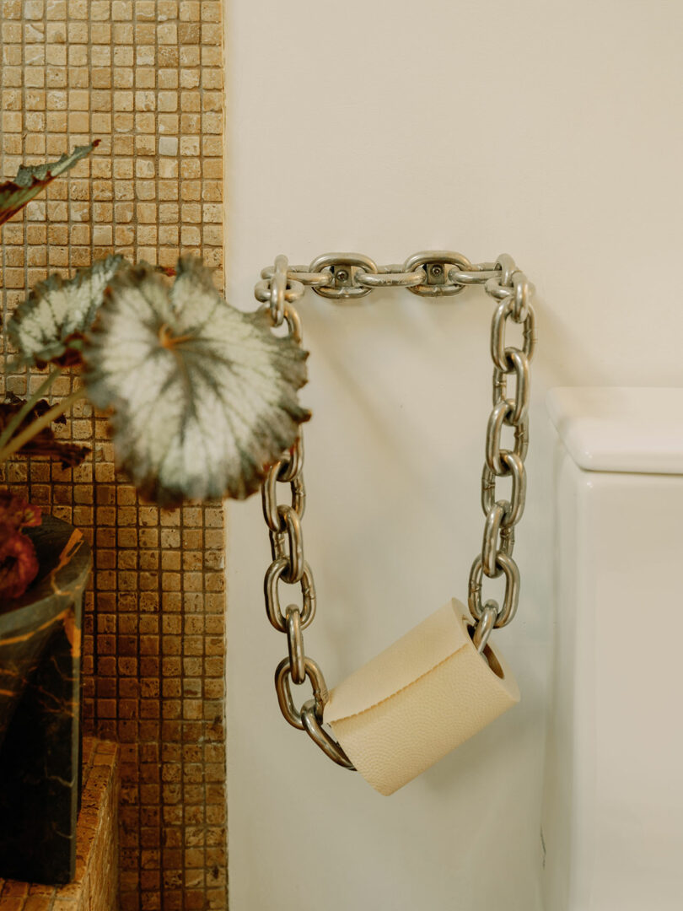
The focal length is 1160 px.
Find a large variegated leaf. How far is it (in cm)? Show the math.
Pixel: (192, 386)
Endpoints: (123, 273), (254, 490)
Span in the image = √((254 − 123)² + (490 − 273)²) = 253 px
Physical span ≈ 12.6 cm
Depth = focal length × physical span / span in the image = 1160 × 12.6 / 253 = 57.8 cm
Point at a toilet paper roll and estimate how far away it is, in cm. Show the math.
Pixel: (419, 699)
Endpoints: (348, 754), (490, 647)
Span in the image = √((490 − 348)² + (754 − 647)²) = 178 px
Physical span ≈ 10.9 cm
Depth = focal length × physical span / span in the image = 1160 × 10.9 / 178 = 71.0 cm
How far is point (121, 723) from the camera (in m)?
0.818
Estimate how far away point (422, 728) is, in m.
0.707
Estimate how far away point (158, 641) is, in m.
0.808
